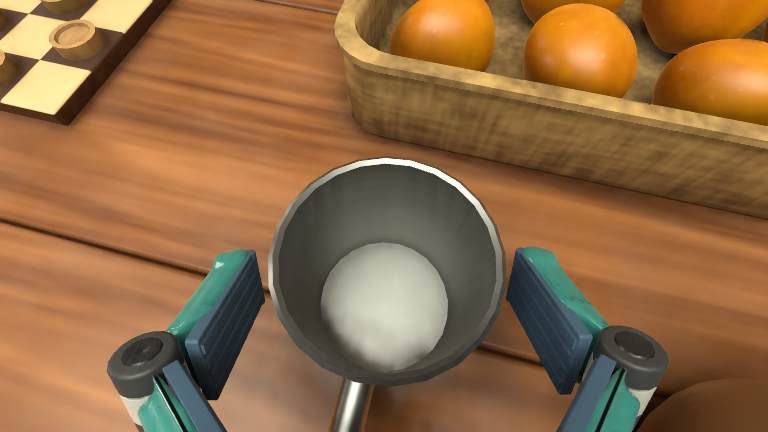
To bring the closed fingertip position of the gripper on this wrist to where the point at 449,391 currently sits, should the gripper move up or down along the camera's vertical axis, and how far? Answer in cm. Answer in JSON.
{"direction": "down", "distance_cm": 5.7}

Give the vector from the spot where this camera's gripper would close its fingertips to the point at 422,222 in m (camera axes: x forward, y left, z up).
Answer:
(0.016, -0.016, 0.019)

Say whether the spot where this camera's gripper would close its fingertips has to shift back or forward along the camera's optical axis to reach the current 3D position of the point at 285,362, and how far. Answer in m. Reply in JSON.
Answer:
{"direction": "forward", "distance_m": 0.026}

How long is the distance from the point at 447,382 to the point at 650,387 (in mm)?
89

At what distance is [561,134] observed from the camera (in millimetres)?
173

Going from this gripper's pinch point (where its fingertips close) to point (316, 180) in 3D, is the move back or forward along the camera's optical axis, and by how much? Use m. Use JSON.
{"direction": "back", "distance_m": 0.020}

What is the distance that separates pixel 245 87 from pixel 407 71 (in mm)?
130

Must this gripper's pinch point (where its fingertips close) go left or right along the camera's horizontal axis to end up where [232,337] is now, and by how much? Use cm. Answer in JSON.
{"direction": "left", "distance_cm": 4.8}

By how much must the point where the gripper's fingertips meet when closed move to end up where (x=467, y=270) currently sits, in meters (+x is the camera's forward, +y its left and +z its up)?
(-0.001, -0.031, 0.001)

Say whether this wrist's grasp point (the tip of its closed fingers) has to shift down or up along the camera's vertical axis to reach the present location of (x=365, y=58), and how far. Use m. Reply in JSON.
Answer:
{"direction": "up", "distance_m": 0.096}

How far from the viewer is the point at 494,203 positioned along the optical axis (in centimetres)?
19.8

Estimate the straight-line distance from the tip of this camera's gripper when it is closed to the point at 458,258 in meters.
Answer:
0.031

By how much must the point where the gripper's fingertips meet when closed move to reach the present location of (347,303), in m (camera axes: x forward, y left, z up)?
(0.033, 0.019, -0.020)

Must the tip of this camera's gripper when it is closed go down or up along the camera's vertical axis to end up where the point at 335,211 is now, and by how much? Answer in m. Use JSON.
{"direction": "up", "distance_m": 0.024}

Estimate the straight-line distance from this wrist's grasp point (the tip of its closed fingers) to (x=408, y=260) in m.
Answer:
0.044

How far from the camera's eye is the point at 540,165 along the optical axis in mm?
198

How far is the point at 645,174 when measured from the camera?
7.22 inches

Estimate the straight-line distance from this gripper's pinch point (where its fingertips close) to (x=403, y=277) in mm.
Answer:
41

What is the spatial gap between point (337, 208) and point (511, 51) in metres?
0.186

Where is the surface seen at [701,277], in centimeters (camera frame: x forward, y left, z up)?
(18.1, -16.6, -3.2)
